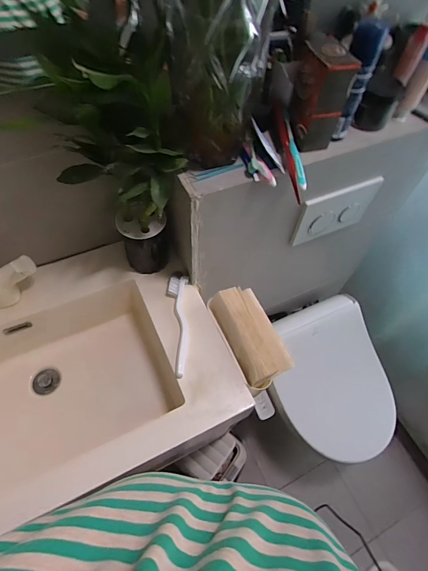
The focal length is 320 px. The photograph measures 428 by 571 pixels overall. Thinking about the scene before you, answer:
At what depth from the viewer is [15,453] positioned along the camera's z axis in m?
0.68

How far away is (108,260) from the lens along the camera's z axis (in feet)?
2.61

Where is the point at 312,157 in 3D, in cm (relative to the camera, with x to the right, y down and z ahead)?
(19.9, -25.9, 64.4)

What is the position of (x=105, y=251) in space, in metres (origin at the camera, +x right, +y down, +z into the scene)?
(-0.270, -0.085, 0.796)

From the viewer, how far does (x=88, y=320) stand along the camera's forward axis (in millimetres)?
780

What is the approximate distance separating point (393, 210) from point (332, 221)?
0.34 m

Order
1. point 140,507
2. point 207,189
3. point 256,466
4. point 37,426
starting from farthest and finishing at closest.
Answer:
1. point 256,466
2. point 37,426
3. point 207,189
4. point 140,507

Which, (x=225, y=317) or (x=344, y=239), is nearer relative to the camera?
(x=225, y=317)

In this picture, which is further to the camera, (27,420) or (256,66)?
(27,420)

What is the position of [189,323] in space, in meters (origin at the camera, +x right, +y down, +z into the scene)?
(-0.055, 0.084, 0.703)

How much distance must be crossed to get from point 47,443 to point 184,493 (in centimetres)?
55.8

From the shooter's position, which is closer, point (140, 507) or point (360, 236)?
point (140, 507)

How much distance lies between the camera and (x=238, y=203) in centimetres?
67.8

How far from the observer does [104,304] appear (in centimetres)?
77.8

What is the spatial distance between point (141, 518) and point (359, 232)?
1145mm

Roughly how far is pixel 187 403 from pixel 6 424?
1.373 ft

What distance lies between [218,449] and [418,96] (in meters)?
1.12

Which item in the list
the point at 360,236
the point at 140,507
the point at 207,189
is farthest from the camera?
the point at 360,236

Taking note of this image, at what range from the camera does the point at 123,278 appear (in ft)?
2.56

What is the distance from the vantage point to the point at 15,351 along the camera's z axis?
745 millimetres

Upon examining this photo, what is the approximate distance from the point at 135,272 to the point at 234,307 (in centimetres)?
27.0

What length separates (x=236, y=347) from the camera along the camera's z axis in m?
0.68

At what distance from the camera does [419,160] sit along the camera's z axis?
2.956 ft
